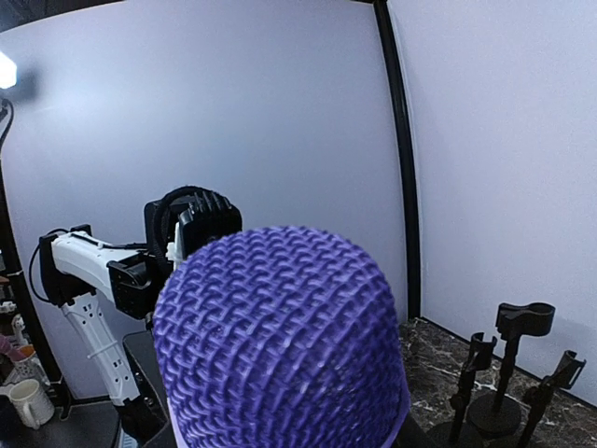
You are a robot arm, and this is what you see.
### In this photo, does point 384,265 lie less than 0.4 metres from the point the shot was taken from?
no

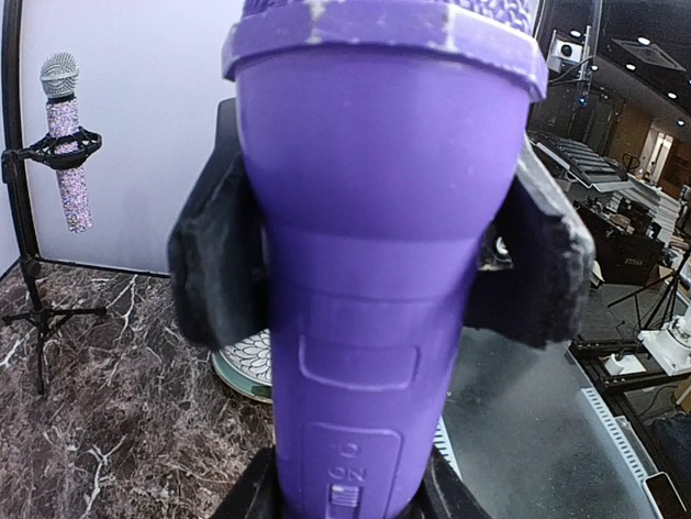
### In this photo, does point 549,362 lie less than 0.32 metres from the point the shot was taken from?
no

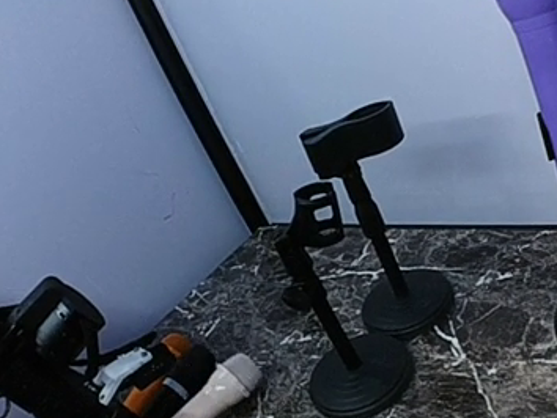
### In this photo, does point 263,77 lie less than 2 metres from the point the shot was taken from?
yes

